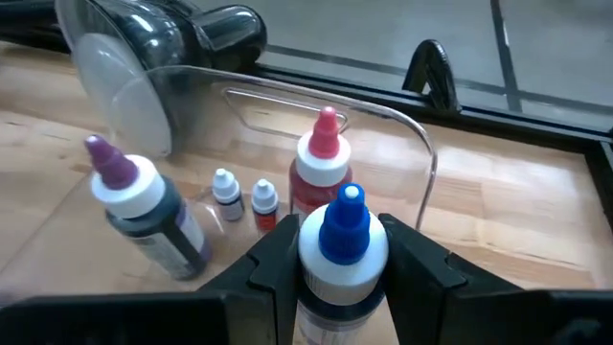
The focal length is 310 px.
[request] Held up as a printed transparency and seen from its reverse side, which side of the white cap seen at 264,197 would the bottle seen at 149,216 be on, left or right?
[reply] Right
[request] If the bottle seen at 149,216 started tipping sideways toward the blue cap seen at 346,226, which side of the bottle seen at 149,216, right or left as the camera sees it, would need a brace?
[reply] Right
